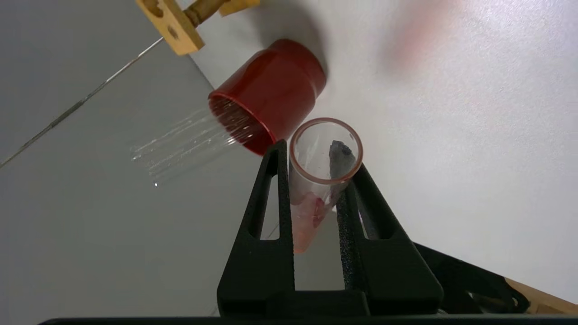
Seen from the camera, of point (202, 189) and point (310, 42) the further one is point (202, 189).
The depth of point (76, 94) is 35.5 cm.
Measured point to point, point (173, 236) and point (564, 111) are 49.4 cm apart.
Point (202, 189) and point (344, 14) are 37.3 cm apart.
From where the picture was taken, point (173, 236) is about 48.0 cm away.
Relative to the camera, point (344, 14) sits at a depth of 22.7 cm.
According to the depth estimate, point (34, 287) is 36.3 cm from the camera.
